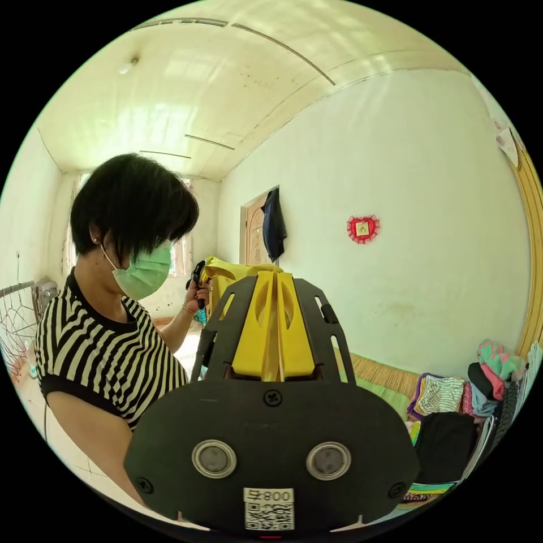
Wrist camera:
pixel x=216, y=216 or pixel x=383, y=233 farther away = Pixel x=216, y=216
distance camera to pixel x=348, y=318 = 54.1 in
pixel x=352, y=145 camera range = 46.9 in
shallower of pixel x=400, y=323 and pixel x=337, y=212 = Pixel x=400, y=323
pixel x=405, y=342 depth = 37.1 in
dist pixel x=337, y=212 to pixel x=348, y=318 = 40.5 in
